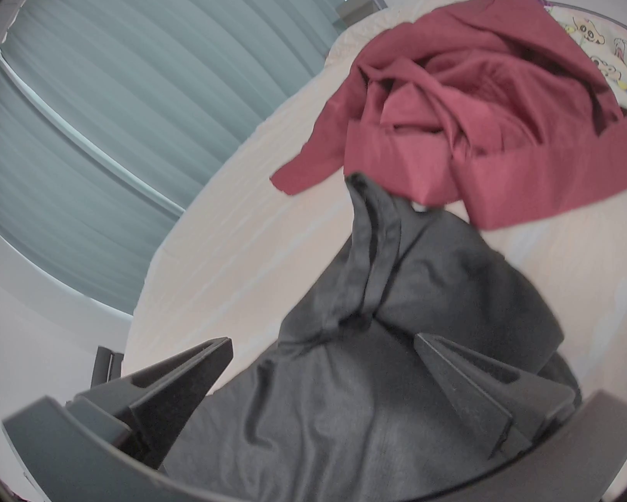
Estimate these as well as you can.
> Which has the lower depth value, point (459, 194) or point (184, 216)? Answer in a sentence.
Point (459, 194) is nearer.
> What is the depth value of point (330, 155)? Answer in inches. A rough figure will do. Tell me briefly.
Around 8 inches.
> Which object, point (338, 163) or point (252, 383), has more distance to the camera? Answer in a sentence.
Point (338, 163) is deeper.
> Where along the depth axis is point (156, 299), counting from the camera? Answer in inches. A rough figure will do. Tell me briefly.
Around 22 inches.
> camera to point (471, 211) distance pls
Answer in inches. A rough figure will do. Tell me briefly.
Somewhere near 4 inches.
